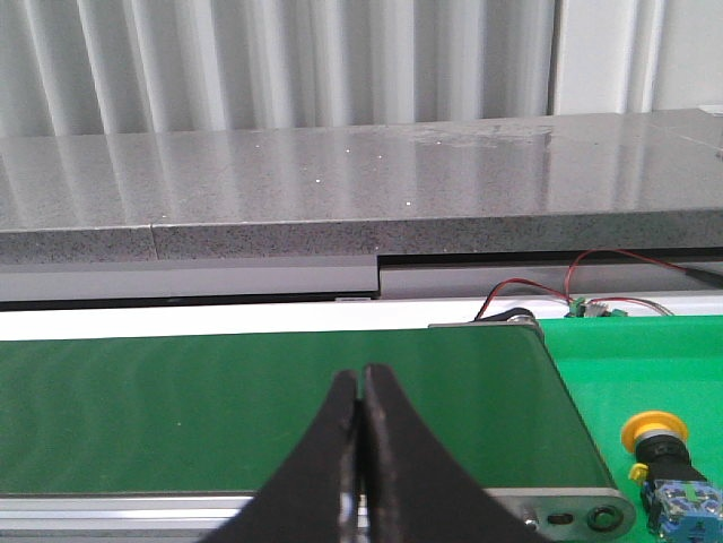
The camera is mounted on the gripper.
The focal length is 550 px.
Query: How big is the sideways gap from the hand to the button at (667,464), and which way? Tell me briefly.
Result: 17.2 cm right, approximately.
Query: The button at (667,464) relative to the end effector axis, up/down, as seen from the wrist camera? Answer in a sentence.
Result: Nudge it 15.1 cm down.
Query: how far ahead of the gripper tips is the button at (667,464) along its axis
Tell me briefly.
Result: Looks like 16.2 cm.
